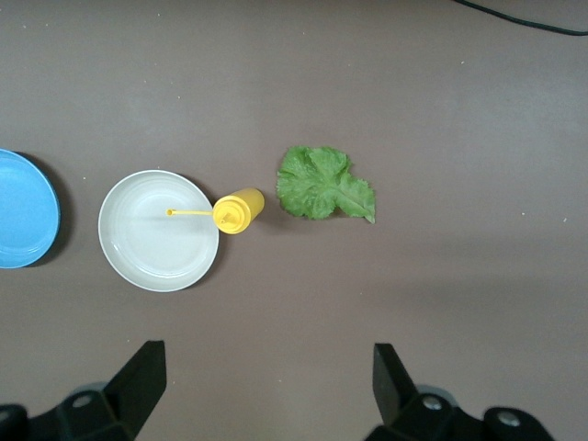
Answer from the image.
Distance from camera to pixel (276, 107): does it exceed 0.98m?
no
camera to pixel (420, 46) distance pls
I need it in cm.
about 52.1cm
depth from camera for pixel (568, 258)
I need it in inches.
about 22.0in
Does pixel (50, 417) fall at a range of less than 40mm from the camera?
no
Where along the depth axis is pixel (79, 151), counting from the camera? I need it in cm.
about 57.5cm
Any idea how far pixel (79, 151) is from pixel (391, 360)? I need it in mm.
about 614mm
